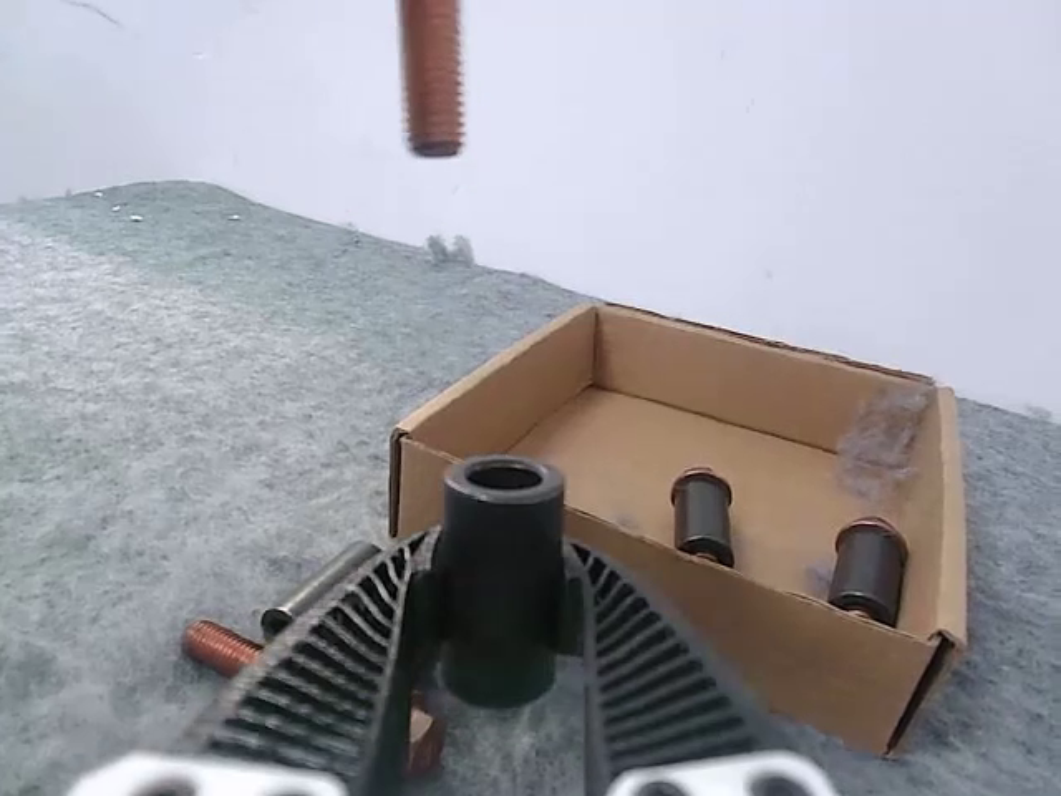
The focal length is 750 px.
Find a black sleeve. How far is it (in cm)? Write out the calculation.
Location: (501, 599)
Edge pixels: (498, 455), (498, 707)
Size in the image = 707 - 455 = 252 px
Actual size ~ 4.0 cm
Distance = focal length * actual size / size in the image = 750 * 4.0 / 252 = 11.9 cm
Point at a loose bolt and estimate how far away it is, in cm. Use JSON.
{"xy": [218, 645], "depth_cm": 19.6}
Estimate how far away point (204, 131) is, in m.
0.640
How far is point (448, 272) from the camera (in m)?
0.513
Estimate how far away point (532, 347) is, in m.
0.305
